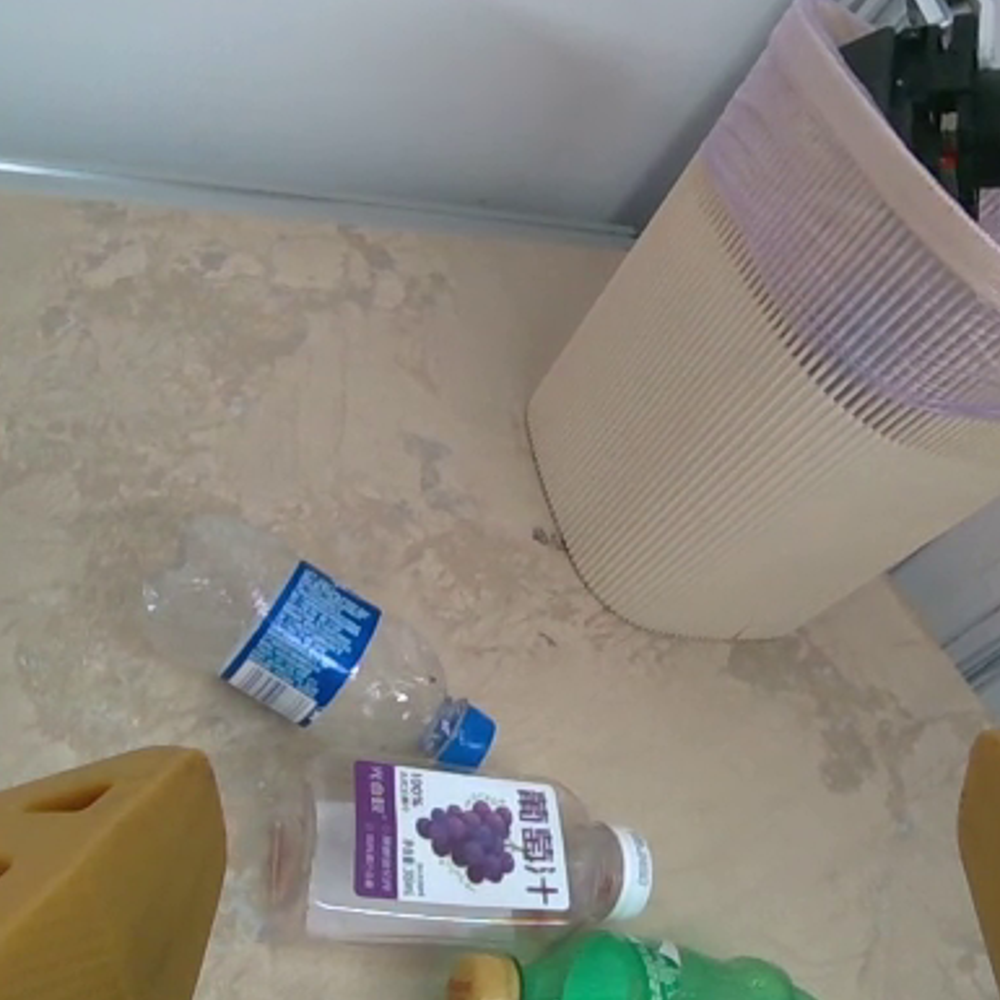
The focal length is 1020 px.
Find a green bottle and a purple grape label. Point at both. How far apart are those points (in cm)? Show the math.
Green bottle: at (611, 988), depth ≈ 37.3 cm
Purple grape label: at (372, 780), depth ≈ 39.2 cm
Difference across the image ≈ 11.6 cm
Depth difference = 39.2 - 37.3 = 1.9 cm
Total distance = sqrt(difference across the image^2 + depth difference^2) = sqrt(11.6^2 + 1.9^2) = 11.8 cm
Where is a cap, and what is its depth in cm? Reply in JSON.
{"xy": [484, 990], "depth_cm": 35.8}
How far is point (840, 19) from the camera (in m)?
0.56
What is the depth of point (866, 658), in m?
0.71
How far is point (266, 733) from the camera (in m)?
0.42
